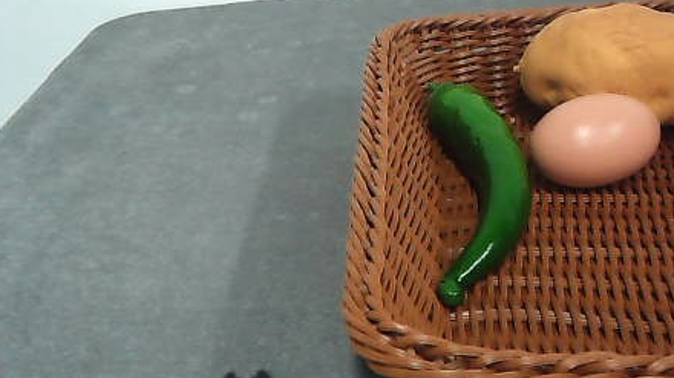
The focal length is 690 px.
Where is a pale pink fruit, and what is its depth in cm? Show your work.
Pixel: (592, 136)
Opposite edges: (588, 97), (603, 186)
Apparent size = √((603 - 588)² + (186 - 97)²) = 90 px
True size ≈ 4.3 cm
Depth = focal length · true size / apparent size = 690 · 4.3 / 90 = 33.0 cm
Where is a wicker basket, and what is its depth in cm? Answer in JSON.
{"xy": [405, 334], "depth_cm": 20.4}
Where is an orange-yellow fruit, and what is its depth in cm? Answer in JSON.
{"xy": [622, 58], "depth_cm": 34.1}
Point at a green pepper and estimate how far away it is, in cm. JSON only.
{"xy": [489, 185], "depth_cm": 31.4}
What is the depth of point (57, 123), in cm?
52.3
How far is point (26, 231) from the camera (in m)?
0.40
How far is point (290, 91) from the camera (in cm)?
51.5
